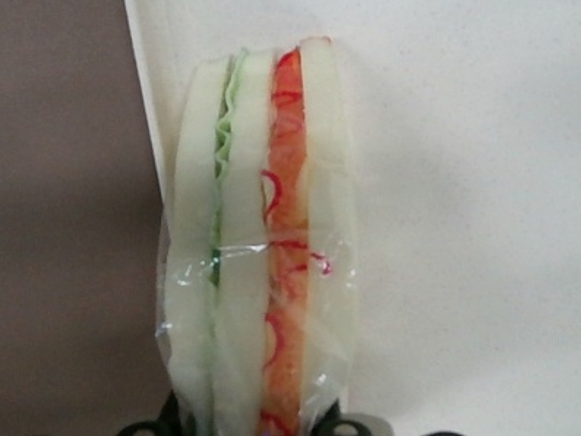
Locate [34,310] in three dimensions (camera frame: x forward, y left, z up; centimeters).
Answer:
(23.1, 10.0, -3.6)

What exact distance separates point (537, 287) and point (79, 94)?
0.186m

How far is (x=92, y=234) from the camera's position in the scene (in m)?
0.222

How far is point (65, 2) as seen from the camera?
20.0 centimetres

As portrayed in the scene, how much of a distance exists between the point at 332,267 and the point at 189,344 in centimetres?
4.0

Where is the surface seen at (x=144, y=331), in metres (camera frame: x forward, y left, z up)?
(0.231, 0.058, -0.045)

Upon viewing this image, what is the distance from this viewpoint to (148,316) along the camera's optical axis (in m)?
0.229

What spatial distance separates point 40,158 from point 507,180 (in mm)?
173

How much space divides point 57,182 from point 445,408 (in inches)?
6.95

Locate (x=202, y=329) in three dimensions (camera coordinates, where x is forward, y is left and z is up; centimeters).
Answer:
(13.9, 2.1, -2.7)

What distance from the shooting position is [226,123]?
0.546 feet

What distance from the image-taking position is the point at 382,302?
0.220m

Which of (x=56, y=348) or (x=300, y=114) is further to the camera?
(x=56, y=348)

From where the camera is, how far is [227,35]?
19.7 cm

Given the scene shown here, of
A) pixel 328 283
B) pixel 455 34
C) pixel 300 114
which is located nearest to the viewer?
pixel 328 283

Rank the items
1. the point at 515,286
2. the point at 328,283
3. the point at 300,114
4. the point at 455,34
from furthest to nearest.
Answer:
the point at 515,286, the point at 455,34, the point at 300,114, the point at 328,283

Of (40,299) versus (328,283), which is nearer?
(328,283)

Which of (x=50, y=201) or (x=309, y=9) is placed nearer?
(x=309, y=9)

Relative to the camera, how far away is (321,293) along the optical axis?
0.141 metres

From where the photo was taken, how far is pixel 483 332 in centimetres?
22.1

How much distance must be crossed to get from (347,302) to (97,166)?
11.8cm

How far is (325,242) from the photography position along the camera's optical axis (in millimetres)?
146

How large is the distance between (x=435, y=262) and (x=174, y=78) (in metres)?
0.118
